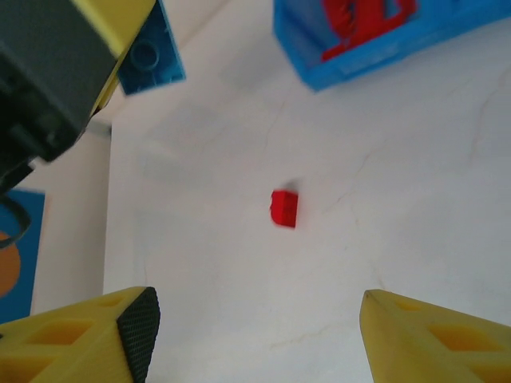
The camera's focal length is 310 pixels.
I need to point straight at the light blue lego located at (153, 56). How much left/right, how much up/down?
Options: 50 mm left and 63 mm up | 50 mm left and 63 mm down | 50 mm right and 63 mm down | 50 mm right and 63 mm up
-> 50 mm left and 63 mm up
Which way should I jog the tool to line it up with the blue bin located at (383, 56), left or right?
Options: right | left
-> right
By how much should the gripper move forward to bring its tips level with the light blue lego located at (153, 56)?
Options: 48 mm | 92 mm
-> 92 mm
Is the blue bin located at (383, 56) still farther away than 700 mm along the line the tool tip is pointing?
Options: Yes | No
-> No
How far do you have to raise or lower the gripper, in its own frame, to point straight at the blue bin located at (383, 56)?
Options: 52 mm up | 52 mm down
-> 52 mm up
